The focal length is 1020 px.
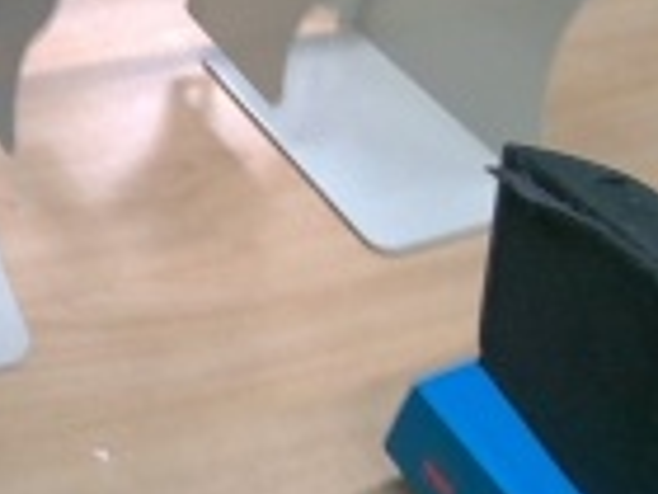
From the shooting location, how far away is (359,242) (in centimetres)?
38.6

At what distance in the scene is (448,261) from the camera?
1.285 feet

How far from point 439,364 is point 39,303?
0.131 meters

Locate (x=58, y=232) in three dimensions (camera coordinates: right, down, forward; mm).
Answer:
(-94, -4, 347)

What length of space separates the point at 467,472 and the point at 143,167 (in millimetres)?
174

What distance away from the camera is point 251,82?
1.349 feet

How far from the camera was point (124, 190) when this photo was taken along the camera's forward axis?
37.1 cm

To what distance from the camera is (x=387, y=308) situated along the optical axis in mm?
365

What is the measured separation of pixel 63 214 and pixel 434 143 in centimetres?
16.3

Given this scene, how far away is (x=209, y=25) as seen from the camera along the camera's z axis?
0.426 metres

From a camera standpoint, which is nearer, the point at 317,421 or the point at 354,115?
the point at 317,421

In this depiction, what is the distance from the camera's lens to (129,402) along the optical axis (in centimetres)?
30.4

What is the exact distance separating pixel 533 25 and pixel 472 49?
3.4 cm

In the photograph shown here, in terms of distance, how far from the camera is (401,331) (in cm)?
35.8

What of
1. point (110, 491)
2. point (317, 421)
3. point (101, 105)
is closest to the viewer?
point (110, 491)

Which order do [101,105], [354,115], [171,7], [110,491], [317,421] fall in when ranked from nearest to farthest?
[110,491] < [317,421] < [101,105] < [354,115] < [171,7]

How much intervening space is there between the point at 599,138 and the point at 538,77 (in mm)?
74

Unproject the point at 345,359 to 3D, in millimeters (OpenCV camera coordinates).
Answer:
(3, 36, 341)

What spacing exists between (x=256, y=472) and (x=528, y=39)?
20.9 centimetres

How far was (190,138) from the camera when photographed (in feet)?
1.330

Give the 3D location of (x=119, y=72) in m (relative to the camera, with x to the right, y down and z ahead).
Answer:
(-0.089, -0.074, 0.426)

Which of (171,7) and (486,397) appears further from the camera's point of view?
(171,7)
